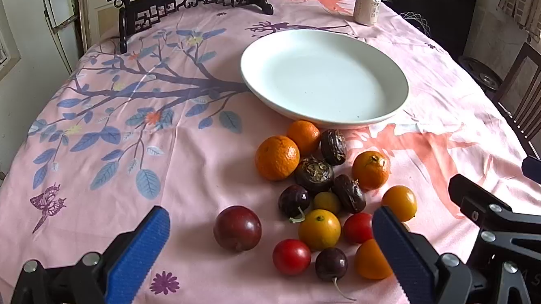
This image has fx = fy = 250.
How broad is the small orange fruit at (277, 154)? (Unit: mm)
45 millimeters

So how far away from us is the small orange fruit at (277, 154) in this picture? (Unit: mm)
237 millimeters

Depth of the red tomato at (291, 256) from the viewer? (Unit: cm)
17.5 centimeters

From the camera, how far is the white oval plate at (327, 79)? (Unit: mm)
372 millimeters

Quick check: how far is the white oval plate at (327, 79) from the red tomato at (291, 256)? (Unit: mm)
277 millimeters

